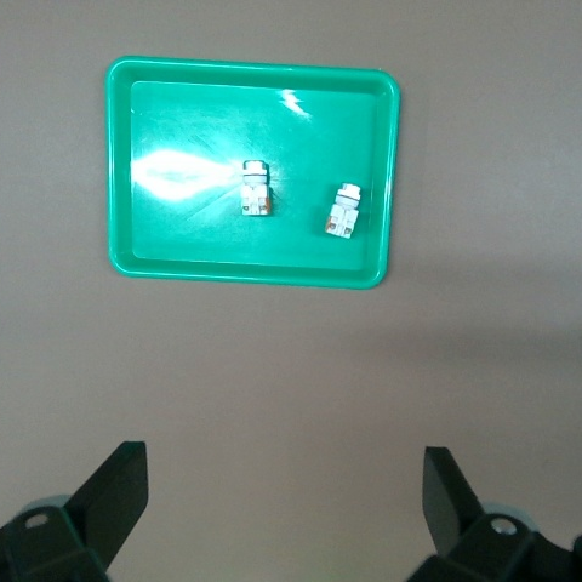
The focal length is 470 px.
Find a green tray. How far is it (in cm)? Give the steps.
Position in the image: (186, 120)
Opposite edges: (108, 165), (391, 180)
Span in pixels = sqrt((391 - 108)^2 + (180 - 165)^2) = 283 px
Real span: about 33.6 cm
Distance = focal length * real span / span in pixels = 470 * 33.6 / 283 = 55.8 cm
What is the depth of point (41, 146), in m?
0.56
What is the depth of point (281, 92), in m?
0.56
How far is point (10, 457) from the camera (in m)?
0.64
